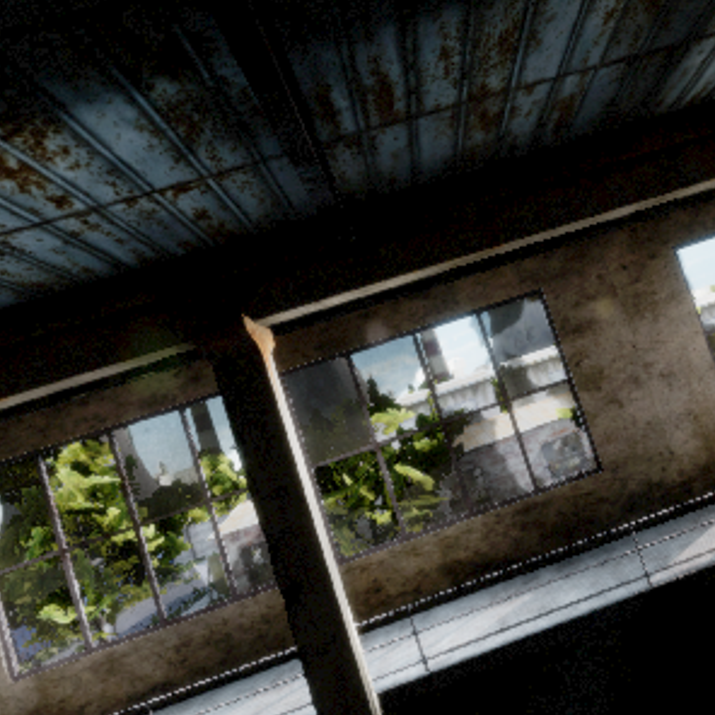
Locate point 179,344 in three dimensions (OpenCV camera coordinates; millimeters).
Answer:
(-1573, -139, 7630)

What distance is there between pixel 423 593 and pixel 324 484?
568 inches

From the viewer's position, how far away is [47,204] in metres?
8.19

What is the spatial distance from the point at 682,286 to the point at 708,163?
3.24 m

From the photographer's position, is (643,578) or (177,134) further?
(643,578)

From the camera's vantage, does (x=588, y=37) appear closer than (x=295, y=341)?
Yes

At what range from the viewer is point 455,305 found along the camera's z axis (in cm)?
1047

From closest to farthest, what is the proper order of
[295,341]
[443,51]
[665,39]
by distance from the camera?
[443,51]
[665,39]
[295,341]

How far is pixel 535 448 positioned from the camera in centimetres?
3123

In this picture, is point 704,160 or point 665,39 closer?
point 704,160

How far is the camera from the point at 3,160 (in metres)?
7.11

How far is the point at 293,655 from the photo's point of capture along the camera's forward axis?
10.3 m

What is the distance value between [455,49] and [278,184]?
2.98 meters

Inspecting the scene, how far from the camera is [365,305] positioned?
10508 millimetres

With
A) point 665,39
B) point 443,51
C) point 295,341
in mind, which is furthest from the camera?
point 295,341

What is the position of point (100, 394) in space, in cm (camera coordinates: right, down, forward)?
(-319, 45, 1082)

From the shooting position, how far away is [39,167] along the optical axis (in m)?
7.39

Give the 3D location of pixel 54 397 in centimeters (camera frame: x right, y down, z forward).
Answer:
(-371, 48, 1078)

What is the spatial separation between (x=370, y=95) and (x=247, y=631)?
6.82 meters

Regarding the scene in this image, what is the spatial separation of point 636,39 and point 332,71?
3416mm

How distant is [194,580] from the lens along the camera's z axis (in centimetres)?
6984

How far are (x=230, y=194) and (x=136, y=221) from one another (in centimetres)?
106

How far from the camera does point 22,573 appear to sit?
2870cm
